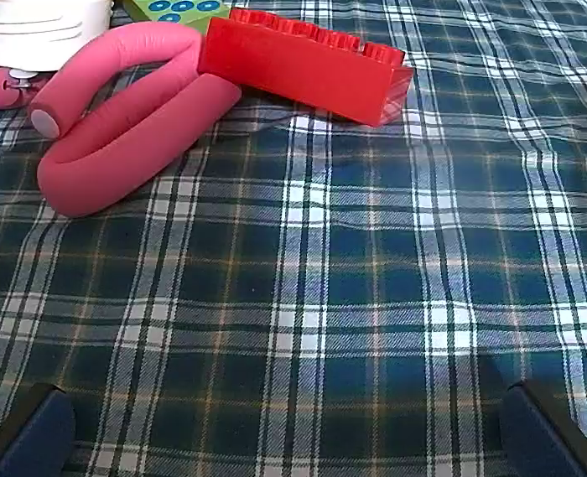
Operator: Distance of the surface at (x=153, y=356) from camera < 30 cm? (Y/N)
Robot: Y
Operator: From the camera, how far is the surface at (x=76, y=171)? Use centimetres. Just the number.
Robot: 13.4
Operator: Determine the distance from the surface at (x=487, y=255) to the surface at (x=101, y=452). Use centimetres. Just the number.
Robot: 11.2
